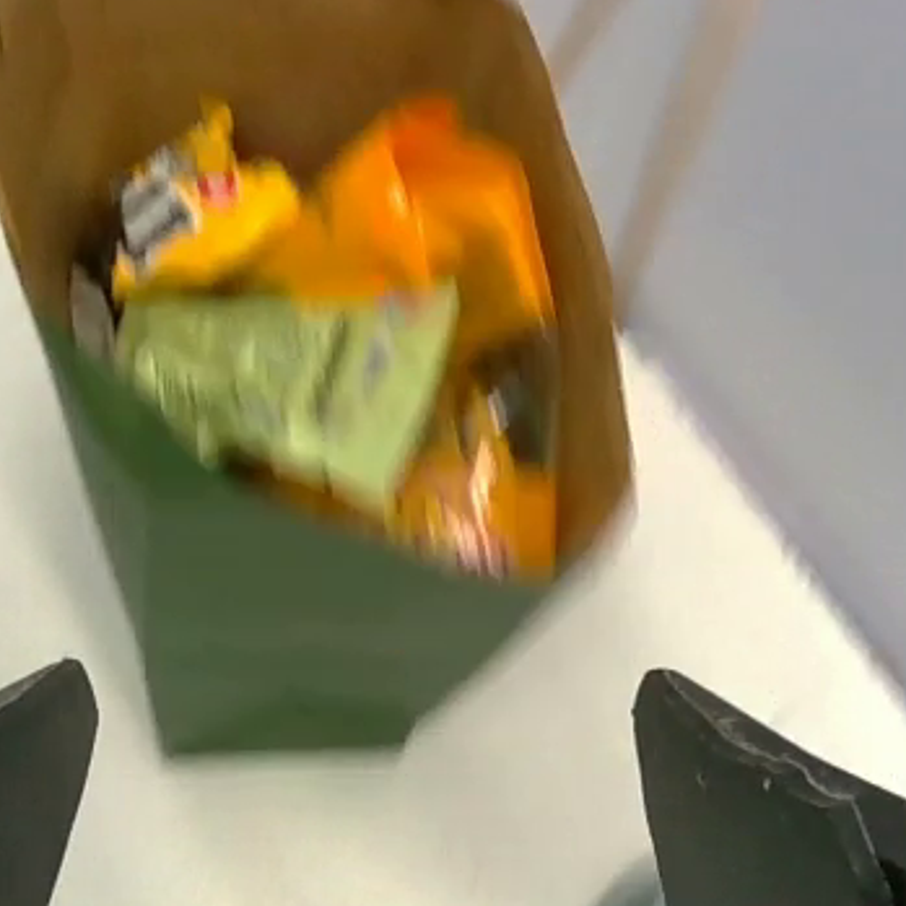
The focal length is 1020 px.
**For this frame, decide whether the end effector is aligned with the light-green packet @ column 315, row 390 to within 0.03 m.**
Nope

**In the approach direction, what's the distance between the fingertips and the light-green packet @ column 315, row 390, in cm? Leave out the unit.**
13.9

